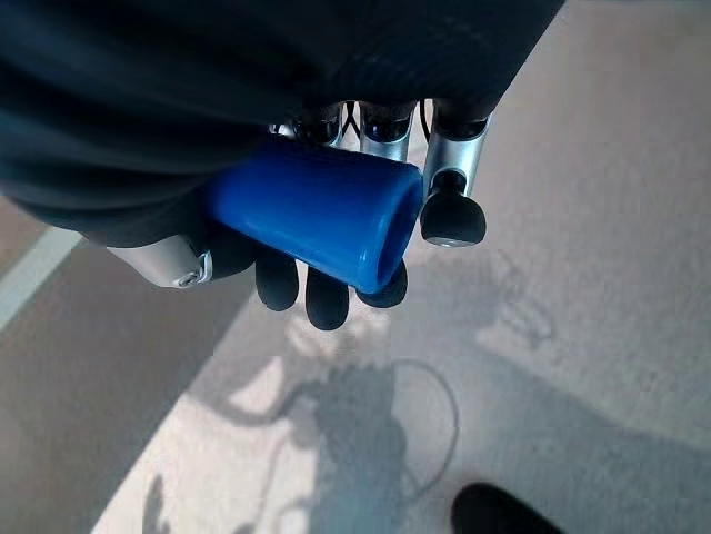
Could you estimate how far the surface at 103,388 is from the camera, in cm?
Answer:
About 43.2 centimetres.
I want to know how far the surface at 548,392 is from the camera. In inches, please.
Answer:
About 15.5 inches.
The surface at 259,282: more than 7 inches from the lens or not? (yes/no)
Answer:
No.
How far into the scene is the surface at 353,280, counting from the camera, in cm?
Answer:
About 8.9 centimetres.
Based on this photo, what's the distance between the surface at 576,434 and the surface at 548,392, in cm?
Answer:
About 4.8 centimetres.
